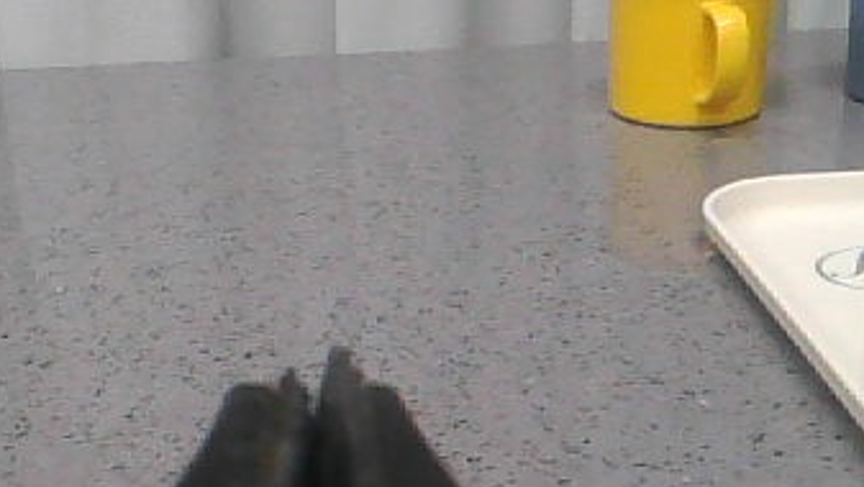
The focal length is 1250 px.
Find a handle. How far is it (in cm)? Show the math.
Position in the image: (729, 26)
Edge pixels: (720, 105), (728, 3)
Apparent size = √((728 - 720)² + (105 - 3)²) = 102 px
Real size ≈ 4.4 cm
Distance from the camera = focal length × real size / apparent size = 1250 × 4.4 / 102 = 53.9 cm
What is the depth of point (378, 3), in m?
0.715
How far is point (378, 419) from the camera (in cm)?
10.9
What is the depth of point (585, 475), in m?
0.297
